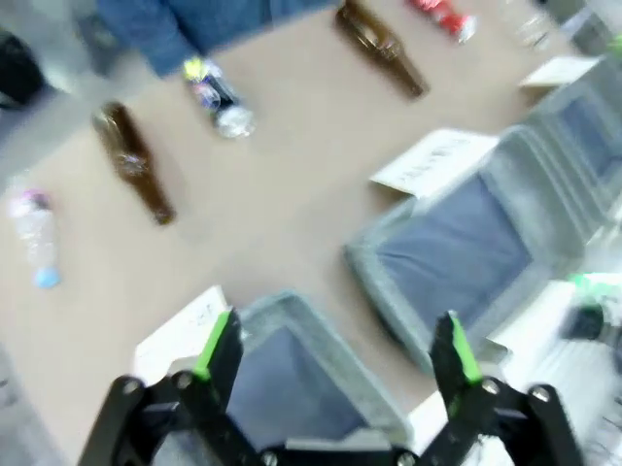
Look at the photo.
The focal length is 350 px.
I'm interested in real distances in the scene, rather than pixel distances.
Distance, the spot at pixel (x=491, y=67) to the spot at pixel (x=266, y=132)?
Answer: Just about 42 cm.
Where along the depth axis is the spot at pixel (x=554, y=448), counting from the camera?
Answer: Maybe 6 cm.
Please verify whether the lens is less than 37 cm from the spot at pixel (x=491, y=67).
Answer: no
